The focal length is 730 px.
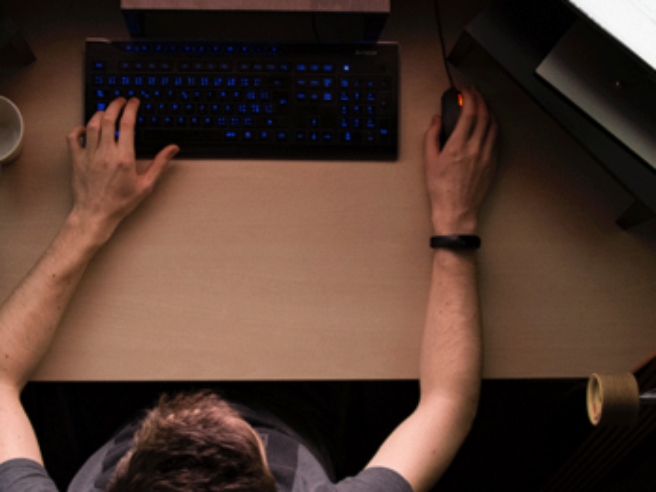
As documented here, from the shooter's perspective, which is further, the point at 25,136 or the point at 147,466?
the point at 25,136

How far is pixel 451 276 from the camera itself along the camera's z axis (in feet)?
3.39

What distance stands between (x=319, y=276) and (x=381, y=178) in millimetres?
170

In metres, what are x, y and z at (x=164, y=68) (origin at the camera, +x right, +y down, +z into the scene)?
(-0.24, -0.26, 1.03)

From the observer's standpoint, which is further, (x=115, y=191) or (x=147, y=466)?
(x=115, y=191)

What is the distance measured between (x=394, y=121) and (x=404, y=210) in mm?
129

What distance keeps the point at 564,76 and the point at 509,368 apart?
41 centimetres

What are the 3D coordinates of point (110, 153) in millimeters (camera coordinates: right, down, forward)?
(-302, -128, 981)

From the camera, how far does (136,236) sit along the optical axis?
102cm

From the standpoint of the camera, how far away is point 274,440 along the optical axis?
40.7 inches

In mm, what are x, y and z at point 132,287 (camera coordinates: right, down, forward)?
(-278, 59, 1013)

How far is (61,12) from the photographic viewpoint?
1053 mm

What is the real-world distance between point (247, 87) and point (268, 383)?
19.9 inches

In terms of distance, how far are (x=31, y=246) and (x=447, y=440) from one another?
2.10 ft

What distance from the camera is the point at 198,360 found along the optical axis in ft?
3.32

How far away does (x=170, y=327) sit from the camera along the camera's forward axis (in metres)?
1.01

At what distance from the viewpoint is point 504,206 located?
1089mm

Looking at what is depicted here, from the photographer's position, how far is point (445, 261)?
1035mm

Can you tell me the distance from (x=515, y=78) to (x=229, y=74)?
1.32 feet

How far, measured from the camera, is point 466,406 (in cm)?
102

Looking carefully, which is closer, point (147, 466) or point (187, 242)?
point (147, 466)
